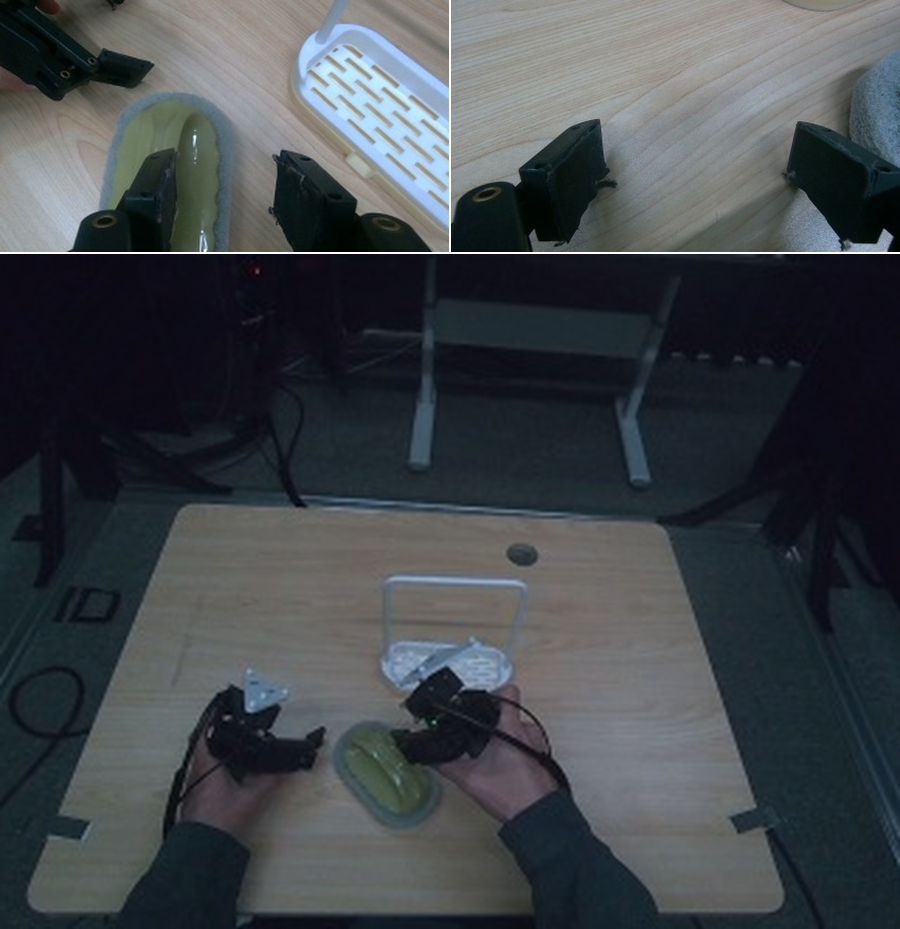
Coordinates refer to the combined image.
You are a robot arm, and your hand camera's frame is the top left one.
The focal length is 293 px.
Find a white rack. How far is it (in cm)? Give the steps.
Position in the image: (397, 126)
Edges: (363, 176), (442, 82)
Size in the image = sqrt((442 - 363)^2 + (176 - 82)^2) = 123 px
Physical size: about 7.8 cm
Distance from the camera = focal length * physical size / size in the image = 293 * 7.8 / 123 = 18.6 cm
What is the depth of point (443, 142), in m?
0.184
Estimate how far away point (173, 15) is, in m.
0.238
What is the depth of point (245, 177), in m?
0.197
